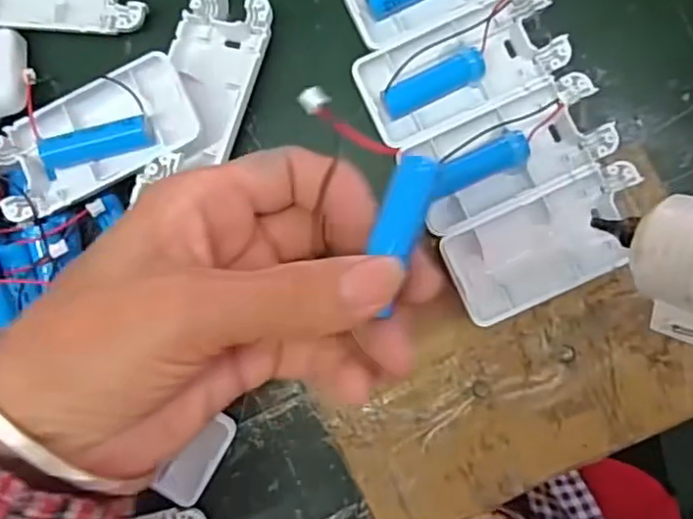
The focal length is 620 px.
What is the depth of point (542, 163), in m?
0.28
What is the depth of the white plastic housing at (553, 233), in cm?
28.6
